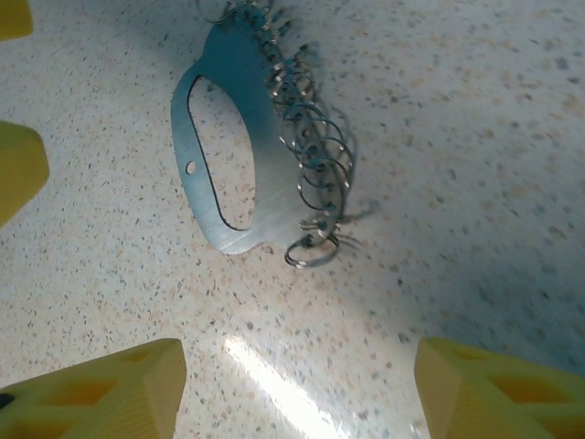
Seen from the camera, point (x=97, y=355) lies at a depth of 21.8 cm.
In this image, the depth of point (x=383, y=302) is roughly 14.1 cm.
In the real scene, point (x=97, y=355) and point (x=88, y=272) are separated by 5.4 cm, point to point.
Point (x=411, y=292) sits 13.7 cm from the camera.
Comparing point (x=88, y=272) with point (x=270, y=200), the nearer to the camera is point (x=270, y=200).
